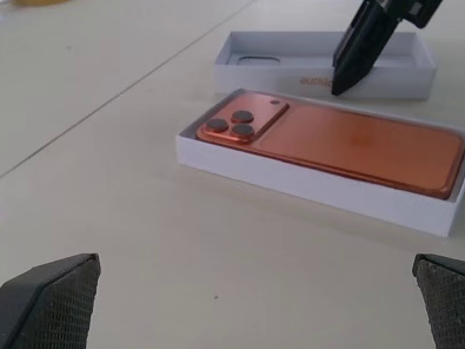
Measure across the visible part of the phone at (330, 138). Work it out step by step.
True span ≈ 15.7 cm
Edge pixels: (216, 112), (457, 167)
Span in the image = √((457 − 216)² + (167 − 112)²) = 247 px
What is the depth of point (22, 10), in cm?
68.7
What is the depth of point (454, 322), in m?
0.087
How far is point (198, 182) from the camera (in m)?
0.296
